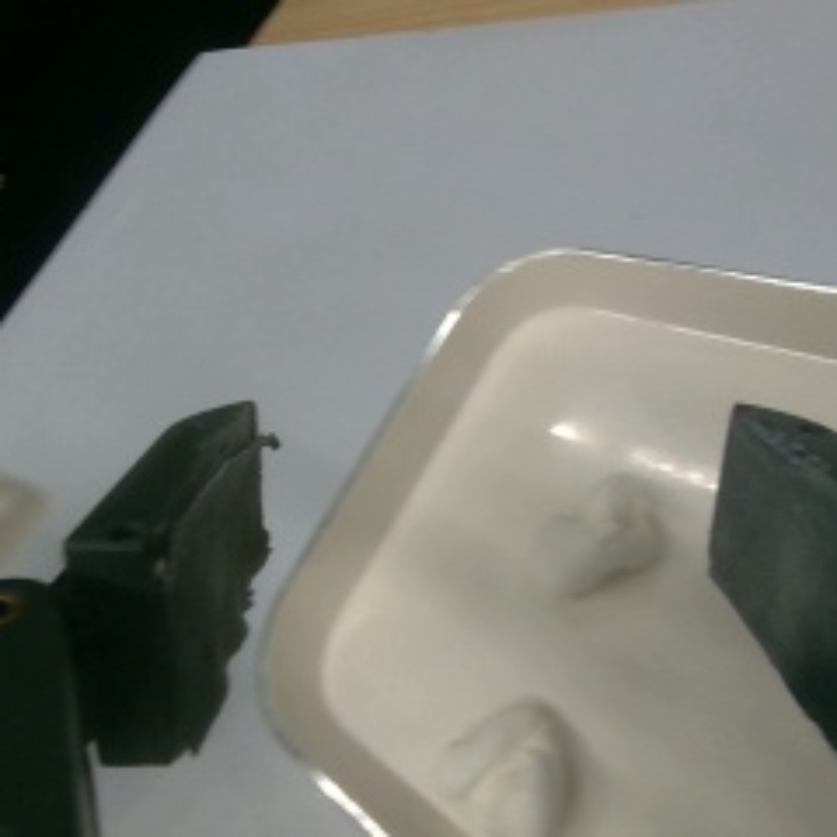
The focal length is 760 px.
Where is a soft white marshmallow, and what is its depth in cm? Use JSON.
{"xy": [503, 765], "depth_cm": 16.3}
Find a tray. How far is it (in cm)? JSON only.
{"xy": [601, 350], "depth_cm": 21.0}
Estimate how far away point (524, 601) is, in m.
0.187
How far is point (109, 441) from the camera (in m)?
0.319
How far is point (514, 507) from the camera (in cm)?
20.1
